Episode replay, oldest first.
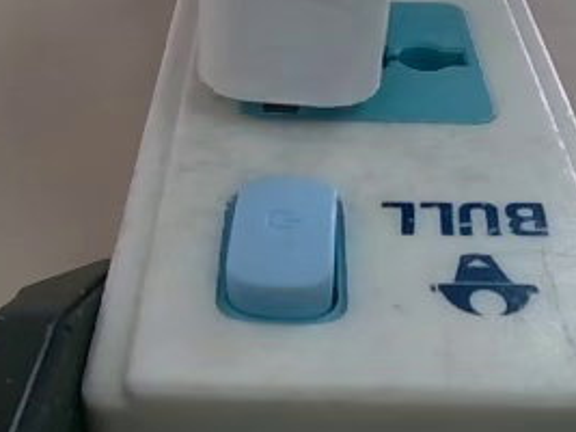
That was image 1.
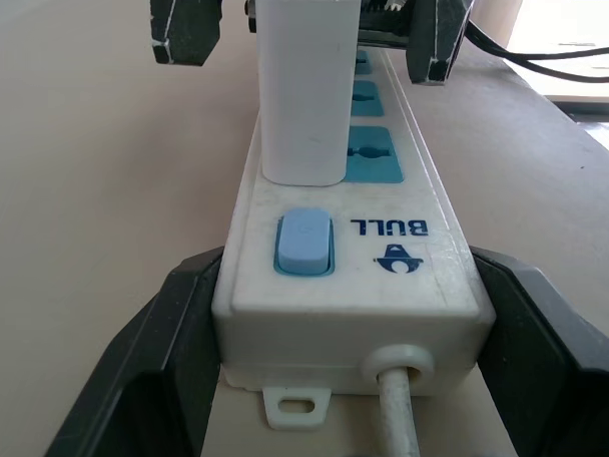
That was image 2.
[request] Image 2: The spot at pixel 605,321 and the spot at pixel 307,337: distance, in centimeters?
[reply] 9.8 cm.
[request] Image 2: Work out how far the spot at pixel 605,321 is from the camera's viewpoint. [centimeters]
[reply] 11.8 cm.
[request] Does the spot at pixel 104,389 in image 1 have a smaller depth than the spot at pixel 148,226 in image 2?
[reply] Yes.
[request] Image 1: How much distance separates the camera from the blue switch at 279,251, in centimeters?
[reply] 8.6 cm.
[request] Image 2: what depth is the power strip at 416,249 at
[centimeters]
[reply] 8.9 cm.
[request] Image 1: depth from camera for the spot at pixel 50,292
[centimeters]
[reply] 9.1 cm.
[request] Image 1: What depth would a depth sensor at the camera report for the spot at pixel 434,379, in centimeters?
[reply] 7.8 cm.
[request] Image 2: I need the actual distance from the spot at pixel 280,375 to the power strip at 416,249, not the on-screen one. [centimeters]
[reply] 4.2 cm.
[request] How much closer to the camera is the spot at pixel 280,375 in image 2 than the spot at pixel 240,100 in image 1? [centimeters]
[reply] 2.2 cm.
